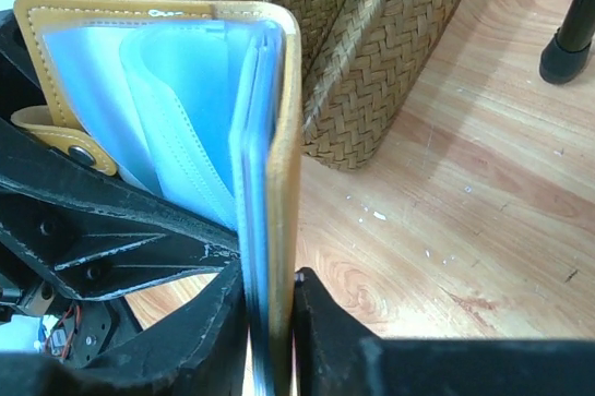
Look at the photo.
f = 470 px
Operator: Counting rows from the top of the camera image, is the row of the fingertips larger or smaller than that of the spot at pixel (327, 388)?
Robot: smaller
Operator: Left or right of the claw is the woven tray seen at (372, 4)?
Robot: right
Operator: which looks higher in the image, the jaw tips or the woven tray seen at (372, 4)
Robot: the woven tray seen at (372, 4)
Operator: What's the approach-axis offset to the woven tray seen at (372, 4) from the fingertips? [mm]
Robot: 145
